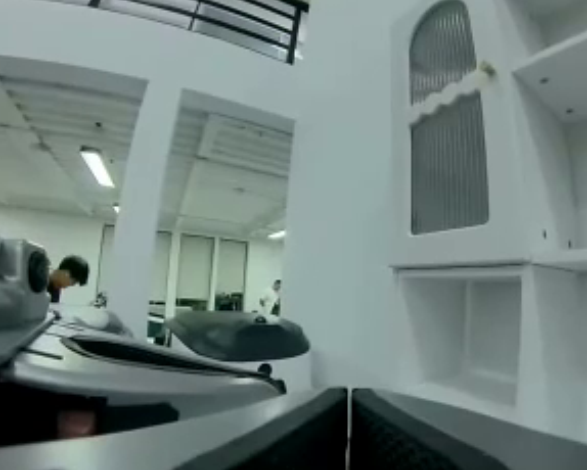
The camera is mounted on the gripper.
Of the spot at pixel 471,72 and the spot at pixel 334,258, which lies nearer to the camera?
spot at pixel 471,72
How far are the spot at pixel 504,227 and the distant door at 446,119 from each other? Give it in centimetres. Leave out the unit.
25.3
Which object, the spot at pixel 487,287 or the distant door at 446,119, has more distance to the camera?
spot at pixel 487,287
